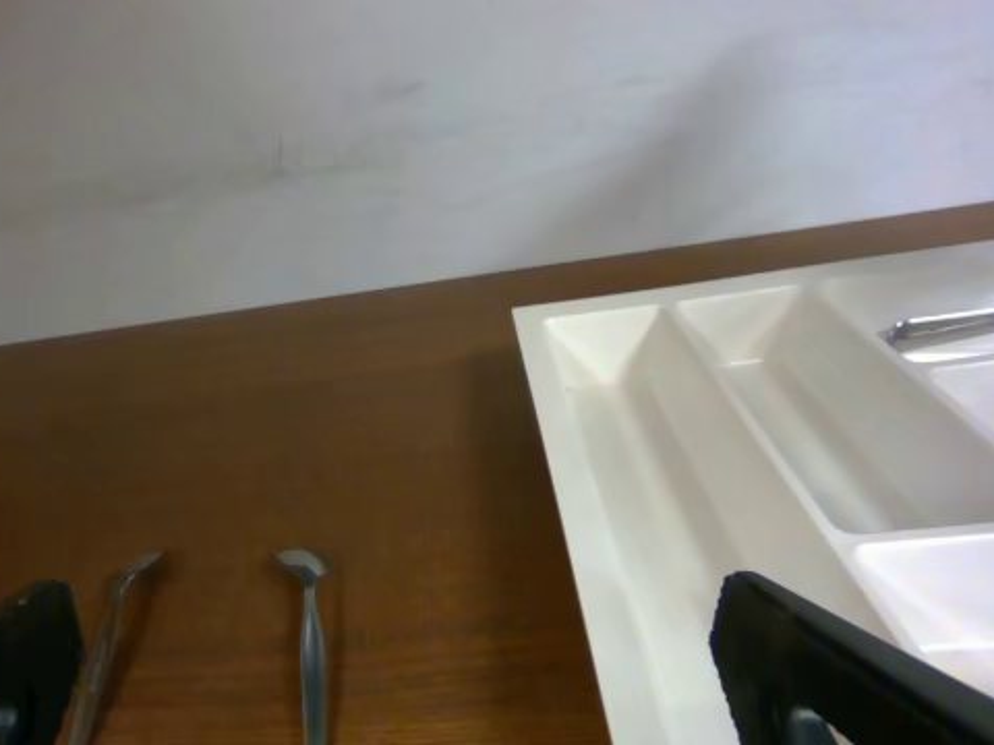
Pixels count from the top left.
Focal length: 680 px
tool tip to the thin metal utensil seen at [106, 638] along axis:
0.16 m.
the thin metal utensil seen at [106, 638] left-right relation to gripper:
Left.
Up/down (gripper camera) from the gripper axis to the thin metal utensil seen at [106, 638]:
Down.
